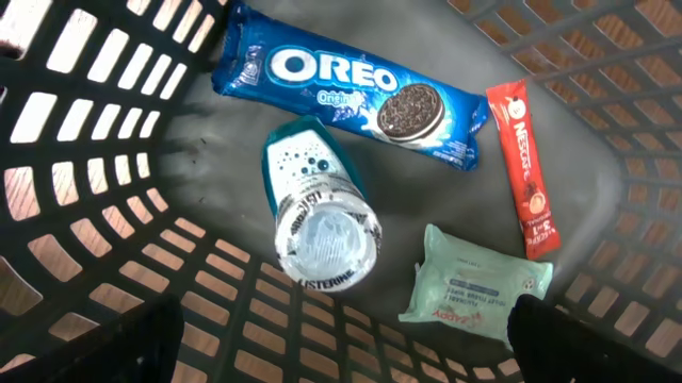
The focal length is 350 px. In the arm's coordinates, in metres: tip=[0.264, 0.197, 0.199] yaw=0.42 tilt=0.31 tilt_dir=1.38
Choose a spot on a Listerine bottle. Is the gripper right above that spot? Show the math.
Listerine bottle: pixel (319, 230)
Spot straight below the gripper: (334, 298)
Offset right in the image ≈ -0.005 m
Offset up in the image ≈ 0.022 m
Image right, in the arm's axes = (cos(yaw), sin(yaw)) = (cos(0.42), sin(0.42)) = (0.913, 0.408)
Image up, in the arm's axes = (-sin(yaw), cos(yaw)) = (-0.408, 0.913)
Move = offset right × image right + offset up × image up = -0.005 × (0.913, 0.408) + 0.022 × (-0.408, 0.913) = (-0.014, 0.018) m
Target = tip + move = (0.264, 0.197) + (-0.014, 0.018) = (0.250, 0.215) m
Length of the move = √((-0.014)² + 0.018²) = 0.023 m
Lined up (within 0.02 m)? 0.023 ≥ 0.02, so no
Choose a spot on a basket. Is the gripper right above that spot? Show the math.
Basket: pixel (203, 160)
Spot straight below the gripper: (334, 298)
Offset right in the image ≈ -0.071 m
Offset up in the image ≈ 0.023 m
Image right, in the arm's axes = (cos(yaw), sin(yaw)) = (cos(0.42), sin(0.42)) = (0.913, 0.408)
Image up, in the arm's axes = (-sin(yaw), cos(yaw)) = (-0.408, 0.913)
Move = offset right × image right + offset up × image up = -0.071 × (0.913, 0.408) + 0.023 × (-0.408, 0.913) = (-0.074, -0.008) m
Target = tip + move = (0.264, 0.197) + (-0.074, -0.008) = (0.190, 0.189) m
Length of the move = √((-0.074)² + (-0.008)²) = 0.074 m
Lined up (within 0.02 m)? 0.074 ≥ 0.02, so no
